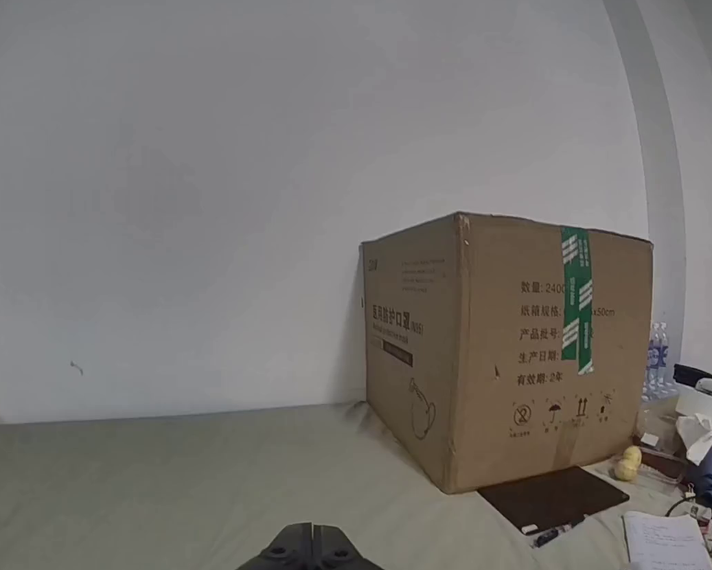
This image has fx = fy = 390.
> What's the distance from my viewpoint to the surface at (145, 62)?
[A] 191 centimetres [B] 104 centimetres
[B]
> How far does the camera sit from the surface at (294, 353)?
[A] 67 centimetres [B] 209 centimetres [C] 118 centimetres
[C]
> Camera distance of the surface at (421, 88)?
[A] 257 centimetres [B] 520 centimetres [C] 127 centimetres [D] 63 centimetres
[C]
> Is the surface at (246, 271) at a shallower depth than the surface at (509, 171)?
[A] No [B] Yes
[B]
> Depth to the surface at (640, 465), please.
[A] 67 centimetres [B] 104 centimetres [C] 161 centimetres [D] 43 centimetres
[A]
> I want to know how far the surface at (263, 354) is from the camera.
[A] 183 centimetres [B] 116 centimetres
[B]
